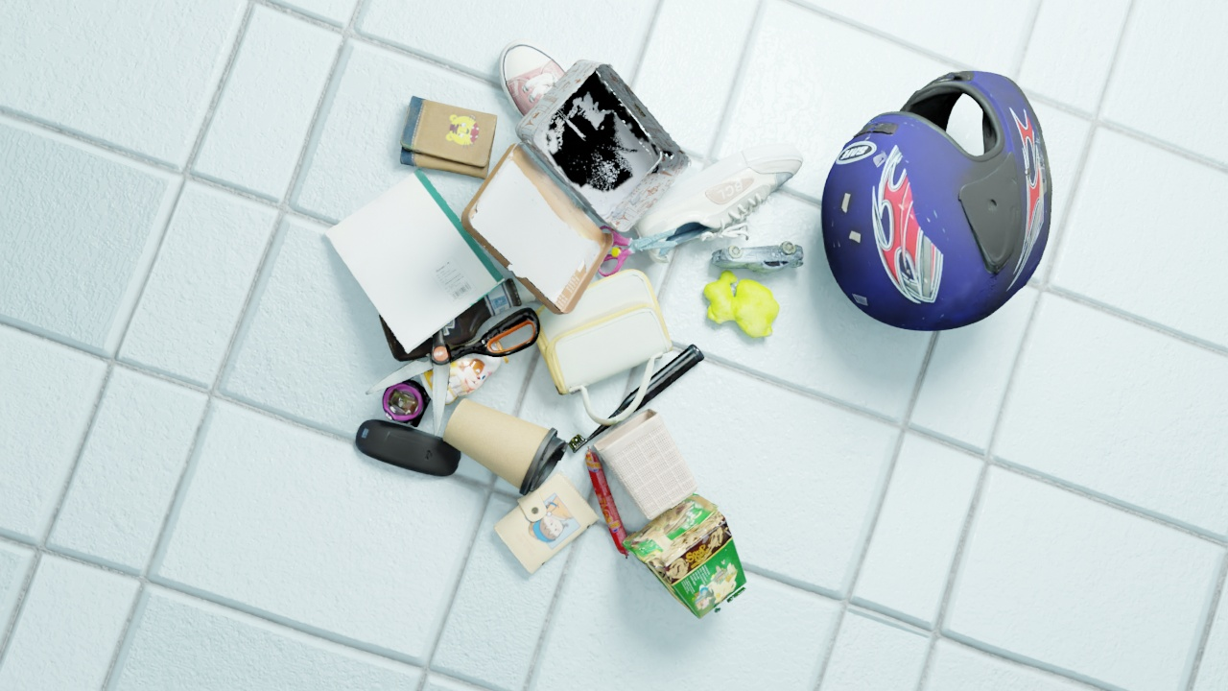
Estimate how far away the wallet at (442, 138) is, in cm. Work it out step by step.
Opposite edges: (403, 129), (491, 149)
Actual span across the view ≈ 11.7 cm
Span in pixels = √((491 - 403)² + (149 - 129)²) = 90 px
Focal length ≈ 880 px
Depth = focal length · actual span / span in pixels = 880 · 11.7 / 90 = 114.4 cm
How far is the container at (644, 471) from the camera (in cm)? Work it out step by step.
Opposite edges: (623, 423), (675, 506)
Actual span across the view ≈ 12.5 cm
Span in pixels = √((675 - 623)² + (506 - 423)²) = 98 px
Depth = focal length · actual span / span in pixels = 880 · 12.5 / 98 = 112.2 cm
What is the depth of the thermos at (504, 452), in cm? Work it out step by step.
Opposite edges: (457, 405), (552, 471)
Actual span across the view ≈ 14.6 cm
Span in pixels = √((552 - 457)² + (471 - 405)²) = 116 px
Depth = focal length · actual span / span in pixels = 880 · 14.6 / 116 = 110.8 cm
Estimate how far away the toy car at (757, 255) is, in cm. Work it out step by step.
Opposite edges: (711, 262), (803, 255)
Actual span across the view ≈ 12.1 cm
Span in pixels = √((803 - 711)² + (262 - 255)²) = 92 px
Depth = focal length · actual span / span in pixels = 880 · 12.1 / 92 = 115.7 cm
